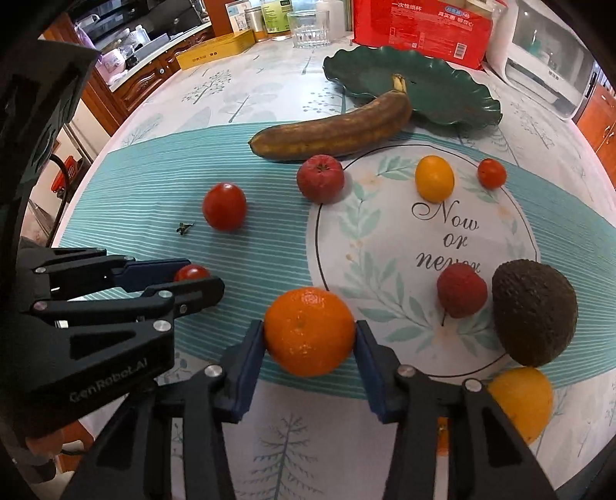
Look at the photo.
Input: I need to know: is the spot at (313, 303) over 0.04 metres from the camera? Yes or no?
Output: yes
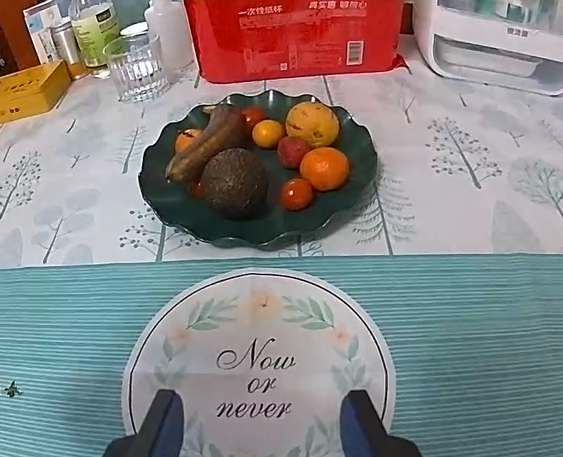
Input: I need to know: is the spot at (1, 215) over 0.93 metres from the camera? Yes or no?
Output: no
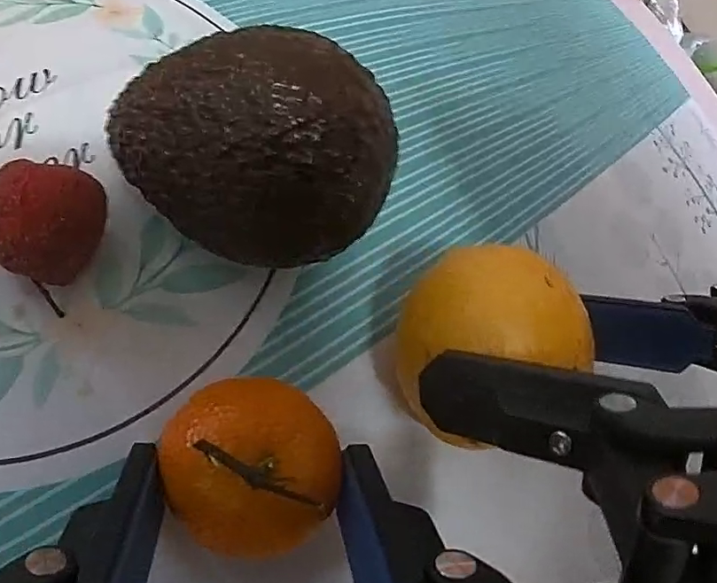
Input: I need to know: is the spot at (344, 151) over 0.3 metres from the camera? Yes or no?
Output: no
